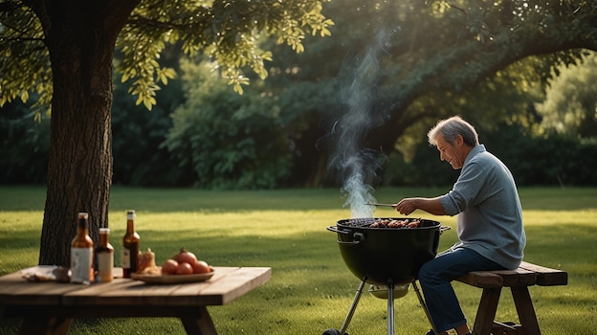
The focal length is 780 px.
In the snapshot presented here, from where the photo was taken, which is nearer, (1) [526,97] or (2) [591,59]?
(1) [526,97]

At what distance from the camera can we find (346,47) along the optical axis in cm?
2401

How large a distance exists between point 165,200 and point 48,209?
1532cm

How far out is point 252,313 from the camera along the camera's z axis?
6.53 m

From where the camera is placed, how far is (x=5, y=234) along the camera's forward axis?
1217 centimetres

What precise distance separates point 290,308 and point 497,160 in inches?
108

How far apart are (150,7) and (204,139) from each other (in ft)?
64.6

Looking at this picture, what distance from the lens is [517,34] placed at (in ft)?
49.6

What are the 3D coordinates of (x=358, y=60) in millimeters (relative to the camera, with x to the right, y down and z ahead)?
(1870, -3336, 24451)

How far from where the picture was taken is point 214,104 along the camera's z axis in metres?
27.5

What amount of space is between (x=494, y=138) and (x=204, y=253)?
74.7ft

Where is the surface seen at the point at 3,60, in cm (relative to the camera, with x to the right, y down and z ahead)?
(-311, -112, 824)

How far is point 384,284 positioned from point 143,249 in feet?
19.8

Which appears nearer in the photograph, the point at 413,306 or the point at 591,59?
the point at 413,306

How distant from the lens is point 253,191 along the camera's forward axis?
84.8ft

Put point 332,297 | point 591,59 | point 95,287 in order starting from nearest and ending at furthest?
point 95,287 < point 332,297 < point 591,59

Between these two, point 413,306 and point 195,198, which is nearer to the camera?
point 413,306

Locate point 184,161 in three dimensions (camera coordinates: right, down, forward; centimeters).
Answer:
(-420, -23, 2873)

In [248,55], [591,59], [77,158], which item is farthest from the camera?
[591,59]

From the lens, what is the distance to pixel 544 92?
3422 cm

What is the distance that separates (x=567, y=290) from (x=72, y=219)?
4.79 metres

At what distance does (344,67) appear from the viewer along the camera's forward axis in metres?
25.4

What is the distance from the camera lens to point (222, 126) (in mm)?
27499
